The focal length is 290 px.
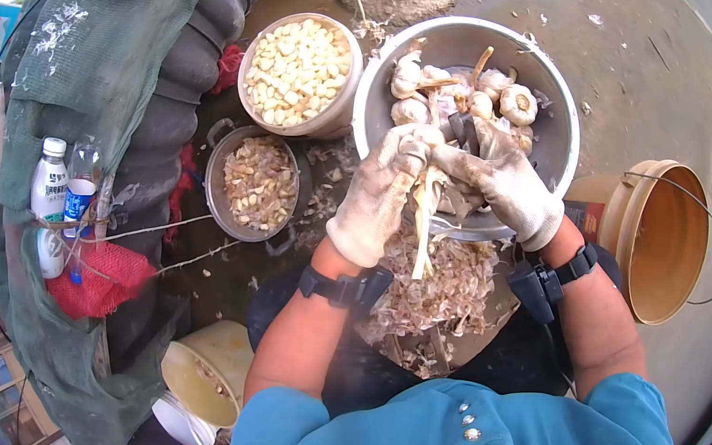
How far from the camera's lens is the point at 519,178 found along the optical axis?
0.729ft

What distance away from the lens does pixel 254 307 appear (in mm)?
356

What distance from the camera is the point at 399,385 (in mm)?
409

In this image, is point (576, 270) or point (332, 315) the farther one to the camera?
point (332, 315)

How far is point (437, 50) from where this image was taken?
38.1cm

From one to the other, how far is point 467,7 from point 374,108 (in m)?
0.578

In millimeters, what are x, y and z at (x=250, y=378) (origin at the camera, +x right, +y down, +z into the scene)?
(-122, 183, 285)

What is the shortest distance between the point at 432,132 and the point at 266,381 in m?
0.318

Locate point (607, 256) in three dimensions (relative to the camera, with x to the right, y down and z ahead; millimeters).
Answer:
(342, 53, 279)

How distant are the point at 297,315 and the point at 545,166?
1.276ft

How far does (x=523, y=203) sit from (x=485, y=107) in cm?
19.9

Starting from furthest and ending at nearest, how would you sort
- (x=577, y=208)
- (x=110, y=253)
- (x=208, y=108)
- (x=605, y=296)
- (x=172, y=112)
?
(x=208, y=108) → (x=577, y=208) → (x=172, y=112) → (x=110, y=253) → (x=605, y=296)

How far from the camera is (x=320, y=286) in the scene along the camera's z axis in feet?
0.905

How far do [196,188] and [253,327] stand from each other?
2.375 ft

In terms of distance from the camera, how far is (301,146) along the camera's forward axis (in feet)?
2.519

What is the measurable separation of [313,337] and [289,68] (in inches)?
19.23

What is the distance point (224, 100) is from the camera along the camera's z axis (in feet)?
2.692

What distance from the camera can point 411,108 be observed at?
381 millimetres

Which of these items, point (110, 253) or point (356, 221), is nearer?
point (356, 221)

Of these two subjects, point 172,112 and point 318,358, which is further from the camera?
point 172,112

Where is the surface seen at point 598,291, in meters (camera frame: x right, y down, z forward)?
(0.244, 0.074, 0.208)

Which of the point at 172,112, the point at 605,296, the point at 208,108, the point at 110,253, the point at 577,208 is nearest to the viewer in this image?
the point at 605,296

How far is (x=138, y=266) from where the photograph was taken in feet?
1.149
